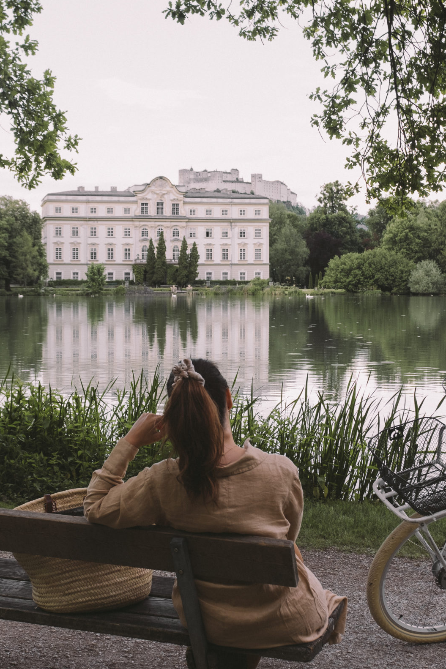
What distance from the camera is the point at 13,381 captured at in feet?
23.7

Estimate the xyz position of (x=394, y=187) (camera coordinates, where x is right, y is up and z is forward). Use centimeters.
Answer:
(158, 136, 723)

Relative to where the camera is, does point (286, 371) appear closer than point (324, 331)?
Yes

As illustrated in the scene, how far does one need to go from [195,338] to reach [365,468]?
816 inches

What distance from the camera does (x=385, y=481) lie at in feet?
9.28

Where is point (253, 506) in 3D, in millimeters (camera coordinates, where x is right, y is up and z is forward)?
(79, -452, 2036)

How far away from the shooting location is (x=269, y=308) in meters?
51.7

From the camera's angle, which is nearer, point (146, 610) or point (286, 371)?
point (146, 610)

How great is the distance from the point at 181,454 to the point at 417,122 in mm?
5425

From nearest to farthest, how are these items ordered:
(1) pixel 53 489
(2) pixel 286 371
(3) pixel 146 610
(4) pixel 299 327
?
(3) pixel 146 610
(1) pixel 53 489
(2) pixel 286 371
(4) pixel 299 327

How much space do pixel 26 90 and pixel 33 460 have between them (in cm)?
401

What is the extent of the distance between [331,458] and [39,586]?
408 cm

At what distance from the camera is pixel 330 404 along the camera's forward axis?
37.0 feet

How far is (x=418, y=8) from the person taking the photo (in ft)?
21.6

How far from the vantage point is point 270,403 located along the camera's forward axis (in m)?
11.8

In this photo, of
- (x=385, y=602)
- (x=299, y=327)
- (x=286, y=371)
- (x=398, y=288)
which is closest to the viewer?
(x=385, y=602)

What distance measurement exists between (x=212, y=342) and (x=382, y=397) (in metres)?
12.8

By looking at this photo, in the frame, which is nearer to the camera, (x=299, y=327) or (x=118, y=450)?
(x=118, y=450)

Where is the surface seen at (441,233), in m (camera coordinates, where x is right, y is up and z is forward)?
(18.82, 8.76, 67.67)

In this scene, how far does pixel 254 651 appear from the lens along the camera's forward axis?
2090 mm

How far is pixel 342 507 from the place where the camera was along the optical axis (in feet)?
18.1

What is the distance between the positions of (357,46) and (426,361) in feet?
40.5

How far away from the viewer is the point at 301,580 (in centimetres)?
220
